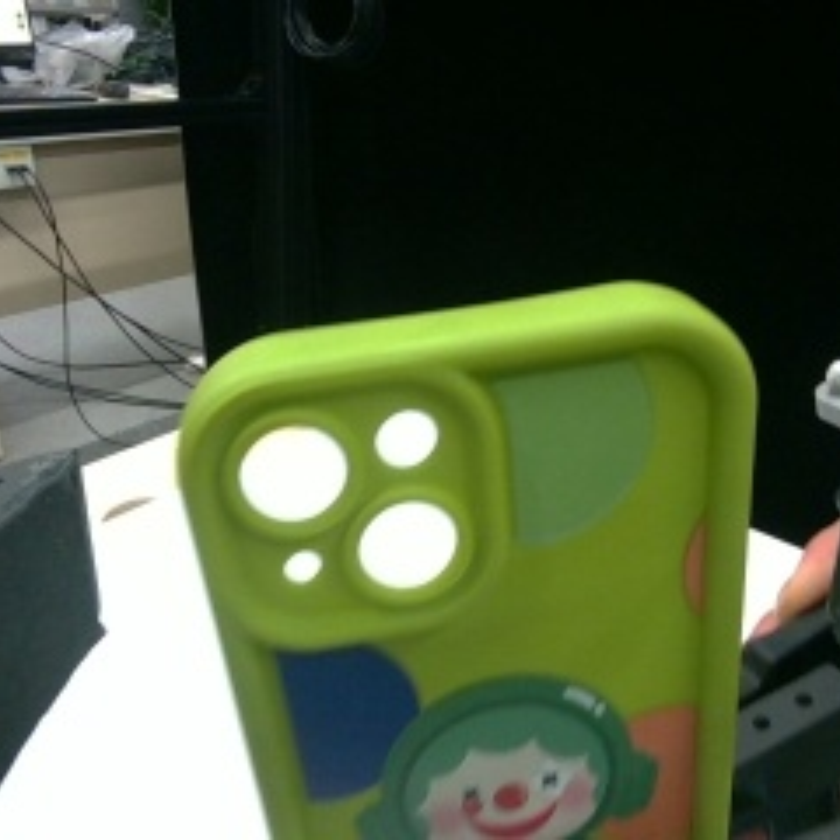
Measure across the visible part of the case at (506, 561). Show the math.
Physical span ≈ 7.0 cm
Edges: (201, 561), (743, 561)
Span in the image = 743 - 201 = 542 px
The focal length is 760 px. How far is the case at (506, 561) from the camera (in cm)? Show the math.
Distance = focal length · physical span / span in the image = 760 · 7.0 / 542 = 9.8 cm
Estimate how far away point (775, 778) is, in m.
0.156
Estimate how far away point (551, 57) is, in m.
1.051
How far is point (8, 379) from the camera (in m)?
2.030
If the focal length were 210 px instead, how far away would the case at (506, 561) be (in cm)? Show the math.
Distance = focal length · physical span / span in the image = 210 · 7.0 / 542 = 2.7 cm
